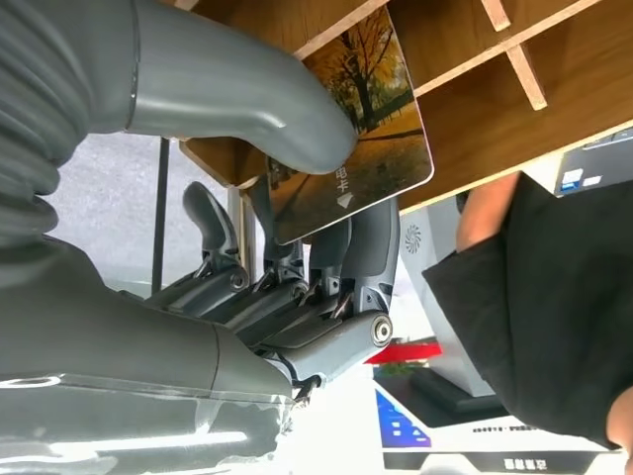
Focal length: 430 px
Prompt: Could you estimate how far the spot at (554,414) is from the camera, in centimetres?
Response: 60.5 cm.

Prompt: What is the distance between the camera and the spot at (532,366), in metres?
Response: 0.626 m.

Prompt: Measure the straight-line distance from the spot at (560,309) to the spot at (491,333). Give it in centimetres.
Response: 11.2 cm.

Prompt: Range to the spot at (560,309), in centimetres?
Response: 61.7 cm.

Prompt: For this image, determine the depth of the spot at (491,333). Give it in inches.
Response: 26.4 in.

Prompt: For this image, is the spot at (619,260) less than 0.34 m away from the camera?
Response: No.

